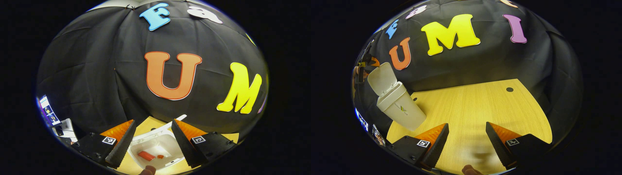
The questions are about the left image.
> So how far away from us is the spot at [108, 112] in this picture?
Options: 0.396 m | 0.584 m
0.584 m
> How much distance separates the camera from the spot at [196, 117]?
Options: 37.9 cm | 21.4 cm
37.9 cm
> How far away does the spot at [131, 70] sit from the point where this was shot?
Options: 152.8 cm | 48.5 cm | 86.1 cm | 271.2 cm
48.5 cm
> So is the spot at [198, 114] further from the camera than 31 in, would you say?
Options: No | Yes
No
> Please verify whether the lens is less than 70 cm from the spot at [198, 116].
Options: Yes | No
Yes
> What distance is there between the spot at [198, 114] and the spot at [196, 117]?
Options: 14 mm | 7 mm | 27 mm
27 mm
